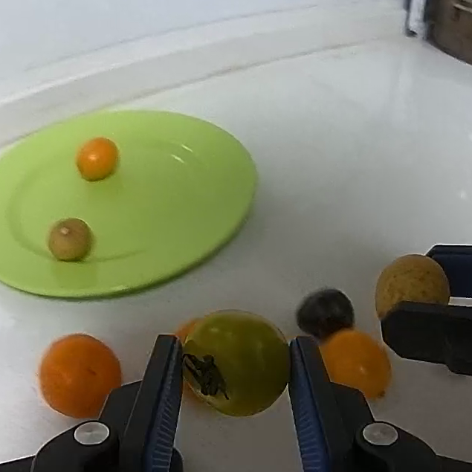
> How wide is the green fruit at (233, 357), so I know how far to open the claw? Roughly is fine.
27mm
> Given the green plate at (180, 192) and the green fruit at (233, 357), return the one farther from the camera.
the green plate
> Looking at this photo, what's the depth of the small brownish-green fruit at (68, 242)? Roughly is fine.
258mm
